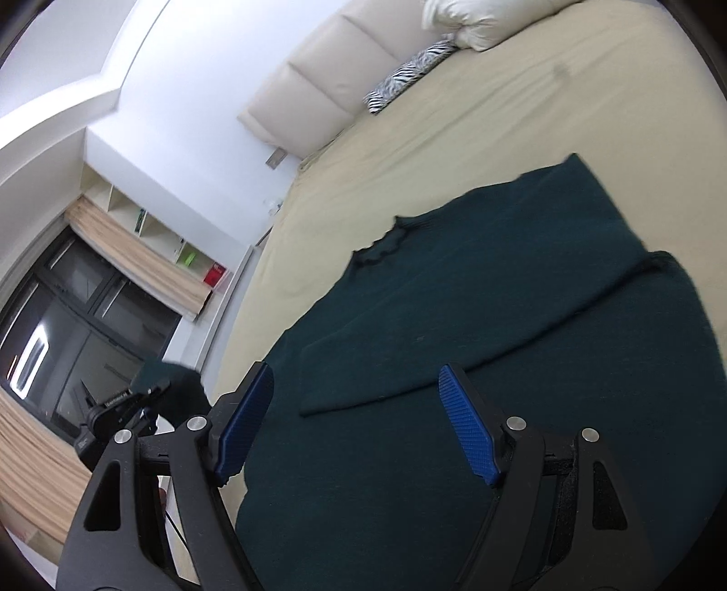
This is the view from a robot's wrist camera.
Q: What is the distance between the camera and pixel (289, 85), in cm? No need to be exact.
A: That's 134 centimetres.
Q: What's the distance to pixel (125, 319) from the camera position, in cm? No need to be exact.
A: About 196 centimetres.
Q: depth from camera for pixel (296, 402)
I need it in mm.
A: I'd estimate 312 millimetres.
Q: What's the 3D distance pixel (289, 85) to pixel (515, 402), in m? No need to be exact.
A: Close to 1.87 metres.
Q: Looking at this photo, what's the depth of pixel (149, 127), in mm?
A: Around 1546 millimetres.
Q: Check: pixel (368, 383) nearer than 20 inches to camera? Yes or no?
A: yes
